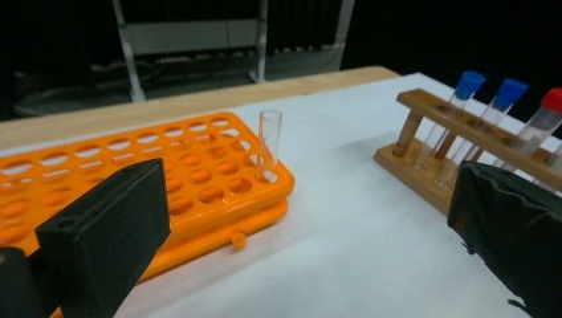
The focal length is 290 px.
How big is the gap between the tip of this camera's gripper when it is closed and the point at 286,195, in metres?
0.114

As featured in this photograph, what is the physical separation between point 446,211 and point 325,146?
144mm

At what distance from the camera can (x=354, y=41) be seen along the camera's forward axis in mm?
1444

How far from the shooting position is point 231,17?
1997 millimetres

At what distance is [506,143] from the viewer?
0.763 feet

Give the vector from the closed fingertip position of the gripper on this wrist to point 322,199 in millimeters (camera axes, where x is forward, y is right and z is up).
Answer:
(165, 31, -31)

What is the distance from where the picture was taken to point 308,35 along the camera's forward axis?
242.5 centimetres

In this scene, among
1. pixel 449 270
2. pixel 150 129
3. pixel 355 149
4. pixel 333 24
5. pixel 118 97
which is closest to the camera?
pixel 449 270

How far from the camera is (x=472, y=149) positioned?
25.8 centimetres

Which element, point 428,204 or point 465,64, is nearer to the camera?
point 428,204

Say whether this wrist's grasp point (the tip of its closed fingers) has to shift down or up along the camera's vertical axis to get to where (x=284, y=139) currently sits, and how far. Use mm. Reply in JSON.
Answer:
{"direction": "up", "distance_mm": 31}

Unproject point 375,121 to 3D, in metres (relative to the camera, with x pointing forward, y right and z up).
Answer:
(0.410, 0.135, 0.055)

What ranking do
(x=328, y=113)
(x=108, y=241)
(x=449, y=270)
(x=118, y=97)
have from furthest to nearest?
(x=118, y=97) → (x=328, y=113) → (x=449, y=270) → (x=108, y=241)

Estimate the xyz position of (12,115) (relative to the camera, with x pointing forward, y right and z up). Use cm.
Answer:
(134.0, -125.8, 20.5)

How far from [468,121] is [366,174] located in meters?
0.108

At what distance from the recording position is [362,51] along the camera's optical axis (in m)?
1.461

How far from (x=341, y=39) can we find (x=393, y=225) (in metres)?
2.769

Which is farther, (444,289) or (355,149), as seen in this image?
(355,149)

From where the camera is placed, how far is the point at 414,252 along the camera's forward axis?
0.240m

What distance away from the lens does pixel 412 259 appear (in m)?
0.235

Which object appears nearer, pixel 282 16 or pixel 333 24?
pixel 282 16

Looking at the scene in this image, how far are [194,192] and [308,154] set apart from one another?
0.162 m

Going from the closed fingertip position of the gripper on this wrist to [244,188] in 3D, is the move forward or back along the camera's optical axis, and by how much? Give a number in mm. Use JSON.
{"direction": "forward", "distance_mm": 103}

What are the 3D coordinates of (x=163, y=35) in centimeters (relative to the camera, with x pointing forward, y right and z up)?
(151.3, -62.0, 65.8)

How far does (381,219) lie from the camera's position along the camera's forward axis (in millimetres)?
265

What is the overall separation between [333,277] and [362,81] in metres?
0.445

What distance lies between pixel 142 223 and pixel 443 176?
28.7cm
